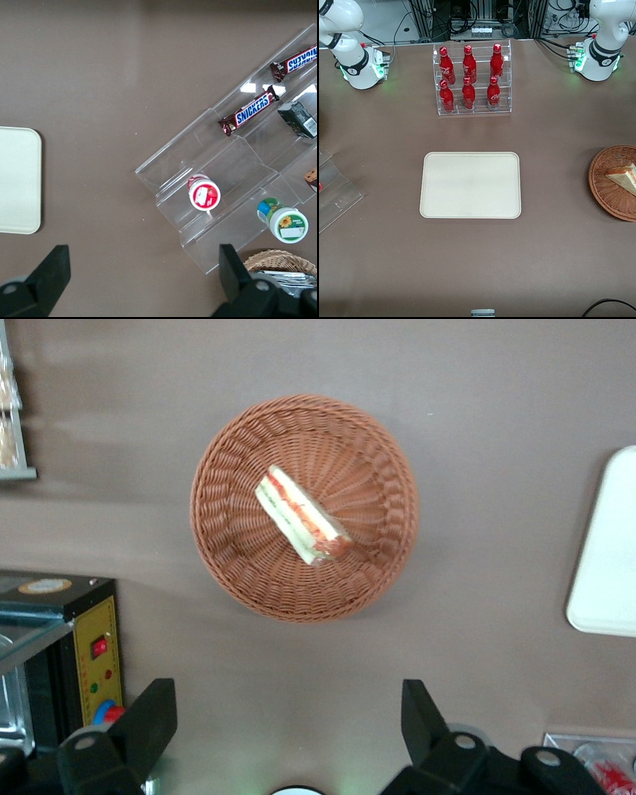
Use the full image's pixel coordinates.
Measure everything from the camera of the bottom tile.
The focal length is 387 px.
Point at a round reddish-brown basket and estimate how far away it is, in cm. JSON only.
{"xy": [229, 567], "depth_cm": 53.7}
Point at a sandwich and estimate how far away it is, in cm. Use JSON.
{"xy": [298, 515], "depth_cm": 45.4}
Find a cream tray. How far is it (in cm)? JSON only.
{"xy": [608, 547], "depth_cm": 53.8}
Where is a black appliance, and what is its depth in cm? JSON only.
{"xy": [60, 656], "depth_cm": 47.6}
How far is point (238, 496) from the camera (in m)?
0.53
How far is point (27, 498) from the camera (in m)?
0.55
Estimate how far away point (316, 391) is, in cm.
50.3
